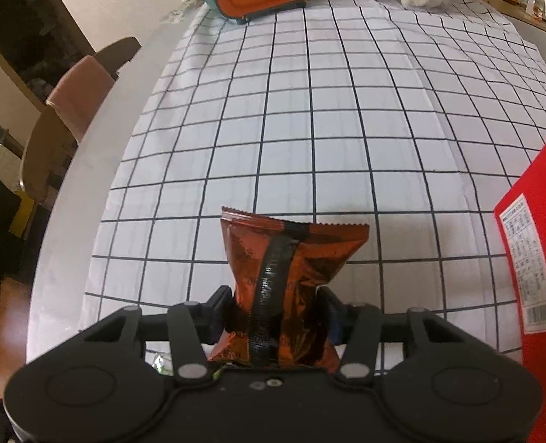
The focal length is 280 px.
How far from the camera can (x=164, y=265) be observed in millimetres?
215

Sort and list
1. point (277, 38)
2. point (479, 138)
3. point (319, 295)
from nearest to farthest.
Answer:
1. point (319, 295)
2. point (479, 138)
3. point (277, 38)

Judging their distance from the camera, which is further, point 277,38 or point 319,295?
point 277,38

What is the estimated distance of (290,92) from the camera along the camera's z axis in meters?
0.273

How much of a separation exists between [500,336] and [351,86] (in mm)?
275

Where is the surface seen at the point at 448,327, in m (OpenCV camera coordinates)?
(0.055, 0.033, 0.069)

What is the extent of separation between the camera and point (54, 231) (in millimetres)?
266

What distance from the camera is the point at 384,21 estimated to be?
0.321m

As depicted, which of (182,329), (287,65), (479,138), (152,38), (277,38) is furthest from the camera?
(152,38)

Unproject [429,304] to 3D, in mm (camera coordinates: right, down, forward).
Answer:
(109, 57, 163)

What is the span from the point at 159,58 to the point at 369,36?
1.107ft

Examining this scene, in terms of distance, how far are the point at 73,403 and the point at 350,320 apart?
0.090 meters

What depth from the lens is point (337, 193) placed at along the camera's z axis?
212mm

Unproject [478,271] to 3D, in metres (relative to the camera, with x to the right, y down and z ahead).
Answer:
(0.154, 0.037, 0.162)

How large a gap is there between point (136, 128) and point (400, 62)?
0.339m

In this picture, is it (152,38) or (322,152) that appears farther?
(152,38)

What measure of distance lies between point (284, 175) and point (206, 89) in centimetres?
17.2

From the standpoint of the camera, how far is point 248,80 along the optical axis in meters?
0.296

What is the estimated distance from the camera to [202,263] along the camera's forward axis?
0.209 metres

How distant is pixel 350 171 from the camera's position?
21.9 cm

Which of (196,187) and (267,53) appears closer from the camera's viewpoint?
(196,187)

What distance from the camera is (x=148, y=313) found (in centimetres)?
19.8

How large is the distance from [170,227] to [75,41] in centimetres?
290.6
